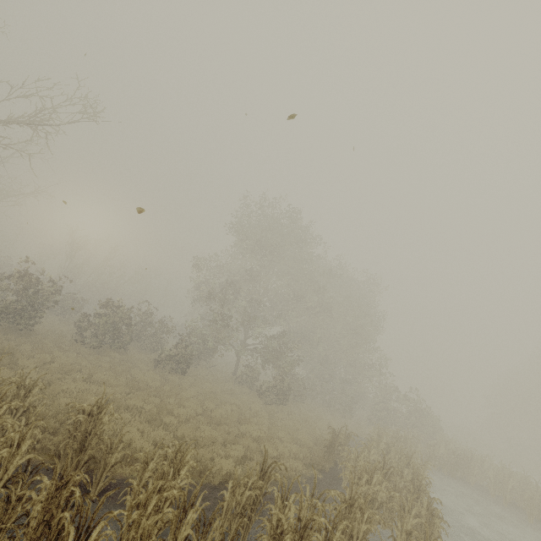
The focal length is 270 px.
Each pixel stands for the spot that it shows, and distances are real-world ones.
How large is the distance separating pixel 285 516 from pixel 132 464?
4.83 meters

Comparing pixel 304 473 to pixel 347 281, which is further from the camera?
pixel 347 281

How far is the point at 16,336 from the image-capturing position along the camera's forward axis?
585 inches

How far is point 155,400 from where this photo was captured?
40.5 ft

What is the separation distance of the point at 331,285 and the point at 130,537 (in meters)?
27.1

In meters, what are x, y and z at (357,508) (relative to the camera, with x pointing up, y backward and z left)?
(-5.78, -6.57, -2.12)

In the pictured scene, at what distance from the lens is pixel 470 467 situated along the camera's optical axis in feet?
59.3

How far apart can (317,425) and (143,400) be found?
39.3 feet

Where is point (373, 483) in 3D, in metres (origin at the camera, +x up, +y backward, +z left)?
(-6.52, -8.27, -3.14)

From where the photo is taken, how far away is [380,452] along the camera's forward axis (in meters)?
12.8

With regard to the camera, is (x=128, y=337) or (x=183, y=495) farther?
(x=128, y=337)

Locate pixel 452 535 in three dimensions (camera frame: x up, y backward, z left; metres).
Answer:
(-9.96, -10.16, -6.84)

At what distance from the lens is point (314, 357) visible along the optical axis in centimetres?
2809

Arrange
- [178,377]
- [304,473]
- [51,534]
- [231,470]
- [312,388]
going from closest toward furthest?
[51,534], [231,470], [304,473], [178,377], [312,388]

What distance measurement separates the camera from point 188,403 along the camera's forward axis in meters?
12.4

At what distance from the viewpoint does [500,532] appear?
12.0 metres

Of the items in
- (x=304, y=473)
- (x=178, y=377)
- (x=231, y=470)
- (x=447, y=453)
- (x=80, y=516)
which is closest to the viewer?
(x=80, y=516)

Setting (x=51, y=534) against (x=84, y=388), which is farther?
(x=84, y=388)

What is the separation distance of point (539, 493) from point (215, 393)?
65.2 feet

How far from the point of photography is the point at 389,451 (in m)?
13.9
